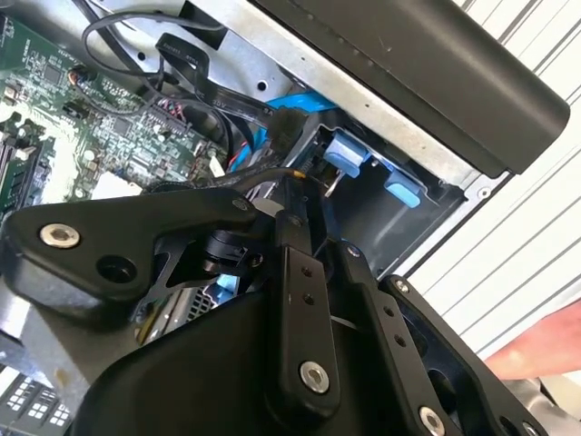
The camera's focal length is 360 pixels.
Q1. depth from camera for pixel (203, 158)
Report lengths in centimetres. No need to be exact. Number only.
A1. 30

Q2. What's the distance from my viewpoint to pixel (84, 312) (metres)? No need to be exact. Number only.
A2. 0.06

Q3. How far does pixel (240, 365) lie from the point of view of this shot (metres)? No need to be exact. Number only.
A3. 0.07

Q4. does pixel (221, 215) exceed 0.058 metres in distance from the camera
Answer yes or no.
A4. Yes

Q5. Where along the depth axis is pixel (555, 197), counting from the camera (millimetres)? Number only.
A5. 322

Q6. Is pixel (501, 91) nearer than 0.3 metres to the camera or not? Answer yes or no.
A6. Yes

